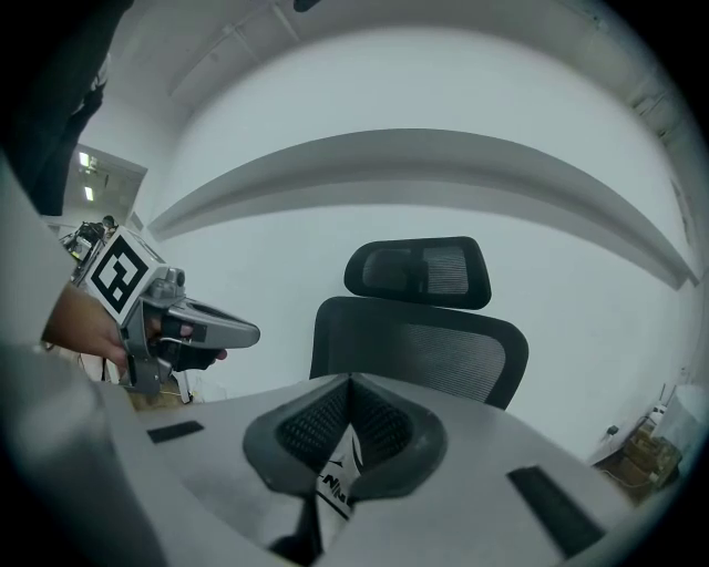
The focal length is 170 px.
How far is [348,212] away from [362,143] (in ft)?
0.72

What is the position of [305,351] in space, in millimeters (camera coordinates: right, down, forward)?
(-175, 238, 551)

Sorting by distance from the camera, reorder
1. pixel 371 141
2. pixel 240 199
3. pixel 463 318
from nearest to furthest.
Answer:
pixel 463 318 → pixel 371 141 → pixel 240 199

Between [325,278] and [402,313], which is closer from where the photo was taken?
[402,313]

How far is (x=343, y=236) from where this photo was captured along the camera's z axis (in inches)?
20.89

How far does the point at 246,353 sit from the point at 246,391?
209 millimetres

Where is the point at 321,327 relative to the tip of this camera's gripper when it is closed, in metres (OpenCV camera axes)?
(-0.096, 0.082, 0.397)

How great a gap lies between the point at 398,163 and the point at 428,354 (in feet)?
1.90

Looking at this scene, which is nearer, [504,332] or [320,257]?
[504,332]

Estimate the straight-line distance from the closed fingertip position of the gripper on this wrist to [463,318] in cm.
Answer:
31.7

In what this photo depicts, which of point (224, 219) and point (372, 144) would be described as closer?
point (372, 144)

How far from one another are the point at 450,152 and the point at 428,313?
0.47m

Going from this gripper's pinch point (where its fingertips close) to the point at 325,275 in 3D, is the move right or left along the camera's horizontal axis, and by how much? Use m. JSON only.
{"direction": "left", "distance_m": 0.091}

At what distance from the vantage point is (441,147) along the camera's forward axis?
36.6 cm

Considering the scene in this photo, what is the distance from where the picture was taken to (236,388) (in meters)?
0.66

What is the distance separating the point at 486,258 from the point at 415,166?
369 millimetres

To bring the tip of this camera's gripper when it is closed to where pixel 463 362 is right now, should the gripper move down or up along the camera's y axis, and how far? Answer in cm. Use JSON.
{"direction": "down", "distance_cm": 11.1}

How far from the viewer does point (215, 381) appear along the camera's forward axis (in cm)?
71.6

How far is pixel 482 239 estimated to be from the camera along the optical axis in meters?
0.42

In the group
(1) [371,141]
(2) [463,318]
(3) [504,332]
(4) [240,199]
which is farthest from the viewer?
(4) [240,199]

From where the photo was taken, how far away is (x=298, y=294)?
57.0 centimetres

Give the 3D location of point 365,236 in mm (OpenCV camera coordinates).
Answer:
(31, -149, 512)

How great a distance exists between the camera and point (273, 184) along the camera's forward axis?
2.081 feet

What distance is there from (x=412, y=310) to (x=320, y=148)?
0.55m

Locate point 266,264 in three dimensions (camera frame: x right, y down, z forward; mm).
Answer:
(-355, -79, 621)

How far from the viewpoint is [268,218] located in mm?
631

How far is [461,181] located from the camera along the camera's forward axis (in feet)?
1.42
